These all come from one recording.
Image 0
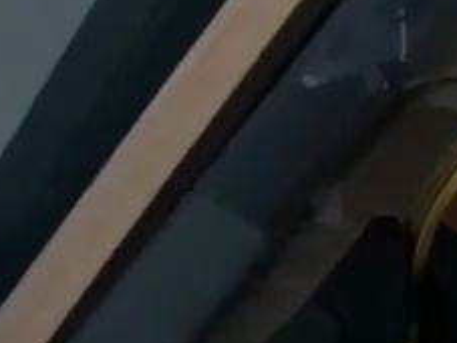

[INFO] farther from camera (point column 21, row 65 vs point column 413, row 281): Point column 21, row 65.
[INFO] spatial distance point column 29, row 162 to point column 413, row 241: 0.554 m.
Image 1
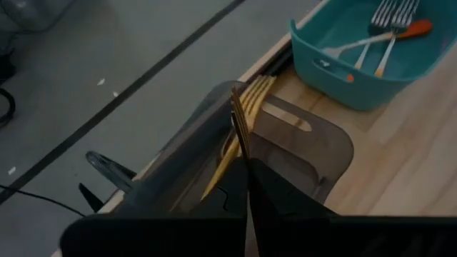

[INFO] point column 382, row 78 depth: 0.207 m.
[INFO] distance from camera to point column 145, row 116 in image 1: 1.364 m.
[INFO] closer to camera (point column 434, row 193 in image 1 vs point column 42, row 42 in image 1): Point column 434, row 193 in image 1.
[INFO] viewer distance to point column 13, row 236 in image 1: 1.157 m.
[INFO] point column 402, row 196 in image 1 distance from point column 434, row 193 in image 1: 0.030 m.
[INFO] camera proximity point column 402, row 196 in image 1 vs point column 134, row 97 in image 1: Point column 402, row 196 in image 1.
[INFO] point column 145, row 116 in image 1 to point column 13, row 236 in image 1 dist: 0.882 m.
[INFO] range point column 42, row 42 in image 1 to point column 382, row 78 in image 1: 2.394 m.
